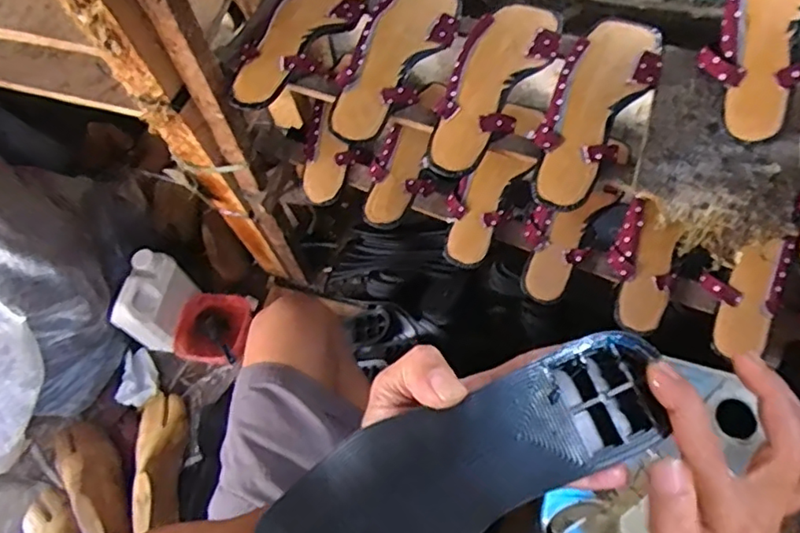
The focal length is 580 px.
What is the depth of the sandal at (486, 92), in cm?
62.3
